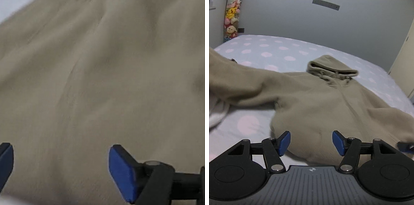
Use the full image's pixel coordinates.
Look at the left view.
The z-distance from the camera to the spot at pixel (x=18, y=30) is 51 cm.
In the comparison between the spot at pixel (x=91, y=7) and the spot at pixel (x=183, y=136), the closer to the camera is the spot at pixel (x=183, y=136).
The estimated distance from the spot at pixel (x=133, y=125) to the spot at pixel (x=91, y=7) is 28 cm.
The z-distance from the camera to the spot at pixel (x=133, y=125) is 23 cm.
Between the spot at pixel (x=9, y=52) and the spot at pixel (x=180, y=119), the distance is 37 cm.
The spot at pixel (x=9, y=52) is at a depth of 47 cm.
Comparing the spot at pixel (x=180, y=119) and the spot at pixel (x=77, y=38), the smaller distance from the camera belongs to the spot at pixel (x=180, y=119).
